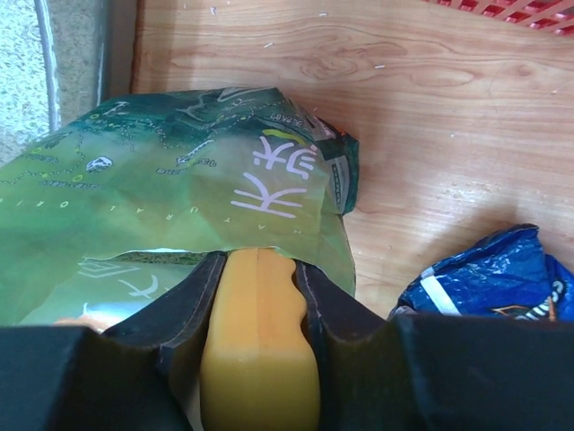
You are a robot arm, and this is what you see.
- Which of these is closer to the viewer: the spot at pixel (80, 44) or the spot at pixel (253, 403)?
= spot at pixel (253, 403)
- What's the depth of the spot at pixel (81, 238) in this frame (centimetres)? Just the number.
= 14.8
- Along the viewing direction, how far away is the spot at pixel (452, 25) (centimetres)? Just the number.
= 28.6
